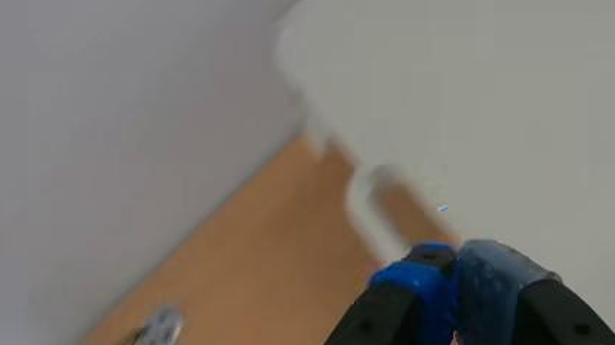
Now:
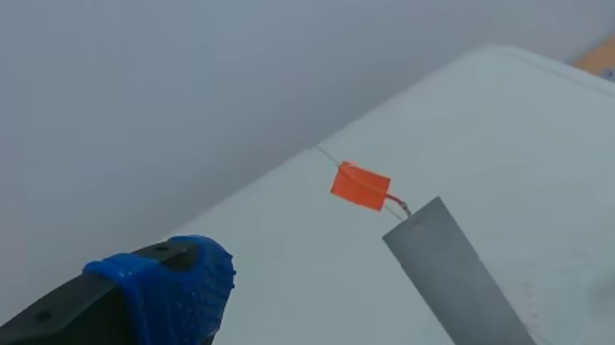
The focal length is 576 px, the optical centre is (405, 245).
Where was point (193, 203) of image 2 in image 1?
out of view
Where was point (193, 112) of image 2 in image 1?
out of view
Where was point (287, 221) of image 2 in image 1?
out of view
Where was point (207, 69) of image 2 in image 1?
out of view
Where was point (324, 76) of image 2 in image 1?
out of view
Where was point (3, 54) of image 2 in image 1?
out of view
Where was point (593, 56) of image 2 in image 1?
out of view
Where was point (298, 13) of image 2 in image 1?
out of view
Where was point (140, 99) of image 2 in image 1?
out of view
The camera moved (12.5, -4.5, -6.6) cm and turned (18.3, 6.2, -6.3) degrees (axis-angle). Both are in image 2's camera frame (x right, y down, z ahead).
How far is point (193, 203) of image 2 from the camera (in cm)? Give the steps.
In image 1: out of view, so can't triangulate
Depth: about 78.7 cm
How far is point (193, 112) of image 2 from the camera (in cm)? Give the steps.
In image 1: out of view, so can't triangulate
Depth: about 72.9 cm
